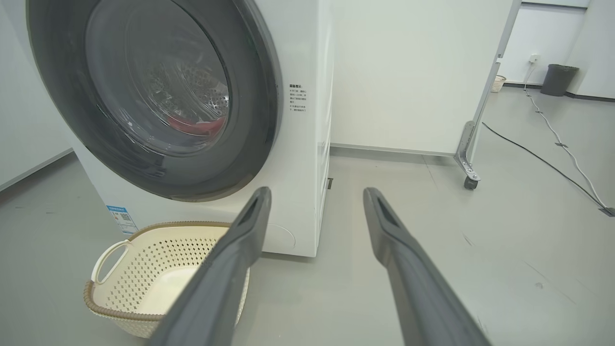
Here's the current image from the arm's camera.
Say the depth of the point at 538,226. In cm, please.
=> It's about 76.9 cm away.
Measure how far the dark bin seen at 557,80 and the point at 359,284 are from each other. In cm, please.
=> roughly 291.8 cm
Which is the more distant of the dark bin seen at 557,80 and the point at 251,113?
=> The dark bin seen at 557,80 is more distant.
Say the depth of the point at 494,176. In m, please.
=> 1.029 m.
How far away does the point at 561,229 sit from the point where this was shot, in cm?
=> Looks like 75.3 cm.
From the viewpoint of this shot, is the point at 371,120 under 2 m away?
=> Yes.
